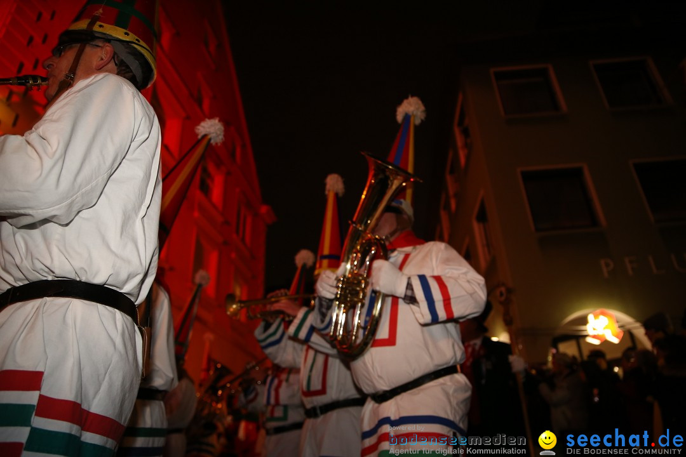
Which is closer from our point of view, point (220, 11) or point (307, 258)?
point (307, 258)

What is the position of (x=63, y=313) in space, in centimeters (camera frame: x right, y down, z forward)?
(-79, 24, 126)

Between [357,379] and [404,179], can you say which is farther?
[404,179]

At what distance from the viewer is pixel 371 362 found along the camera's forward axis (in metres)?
2.66

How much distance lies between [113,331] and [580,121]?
43.4 ft

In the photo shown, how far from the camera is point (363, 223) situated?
10.7ft

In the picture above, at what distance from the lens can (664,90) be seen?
40.0ft

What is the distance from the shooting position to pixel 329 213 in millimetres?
5406

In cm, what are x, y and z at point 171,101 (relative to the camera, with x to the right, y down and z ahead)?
(-447, -332, 1155)

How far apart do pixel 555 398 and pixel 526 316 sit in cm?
378

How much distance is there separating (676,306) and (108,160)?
11.5 m

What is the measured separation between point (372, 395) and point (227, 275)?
1371 centimetres

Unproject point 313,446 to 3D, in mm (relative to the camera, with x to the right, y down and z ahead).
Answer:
(-254, 1879, 3822)

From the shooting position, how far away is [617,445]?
5109 mm

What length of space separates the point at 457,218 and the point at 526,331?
7.83 meters

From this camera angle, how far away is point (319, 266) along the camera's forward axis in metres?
4.90

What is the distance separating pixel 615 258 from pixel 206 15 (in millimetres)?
14537

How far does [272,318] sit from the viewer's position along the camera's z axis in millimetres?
4852

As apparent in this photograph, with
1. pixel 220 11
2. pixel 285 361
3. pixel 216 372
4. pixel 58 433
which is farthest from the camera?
pixel 220 11

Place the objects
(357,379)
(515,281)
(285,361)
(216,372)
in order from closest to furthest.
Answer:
(357,379) < (285,361) < (216,372) < (515,281)

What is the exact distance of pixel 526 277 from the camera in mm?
10078

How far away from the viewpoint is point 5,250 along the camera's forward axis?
4.53 ft

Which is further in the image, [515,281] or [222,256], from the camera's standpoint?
[222,256]
